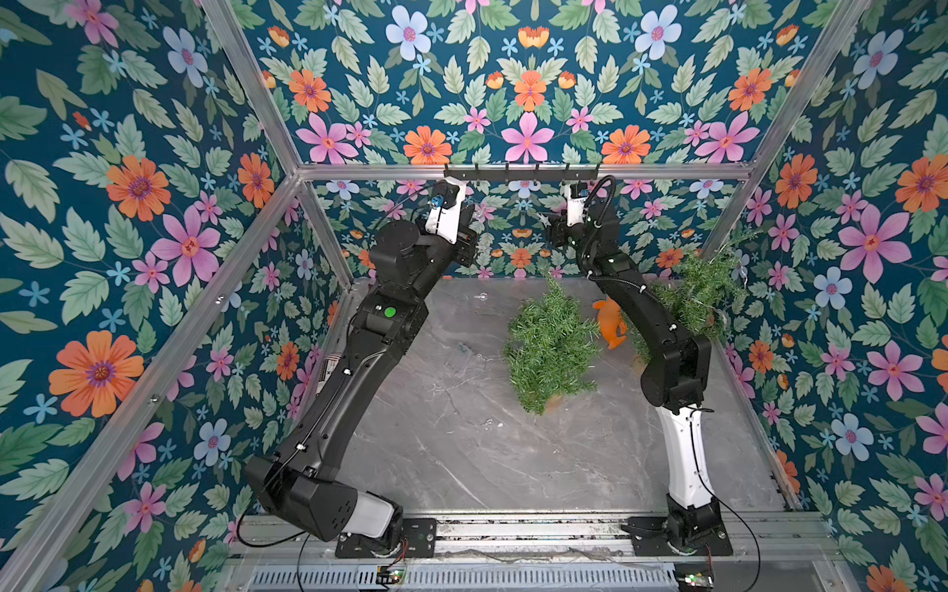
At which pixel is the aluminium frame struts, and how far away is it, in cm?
(305, 175), 94.6 cm
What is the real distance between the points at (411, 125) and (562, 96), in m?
0.357
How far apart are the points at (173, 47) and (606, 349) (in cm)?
111.5
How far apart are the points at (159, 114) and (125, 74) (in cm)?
6.2
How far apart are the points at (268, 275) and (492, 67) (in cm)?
70.4
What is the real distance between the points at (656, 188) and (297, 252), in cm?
101.0
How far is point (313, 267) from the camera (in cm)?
108.4
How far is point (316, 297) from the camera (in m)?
1.096
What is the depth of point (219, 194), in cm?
72.5
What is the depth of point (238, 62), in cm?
75.0
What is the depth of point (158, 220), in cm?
60.1
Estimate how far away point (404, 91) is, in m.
0.808
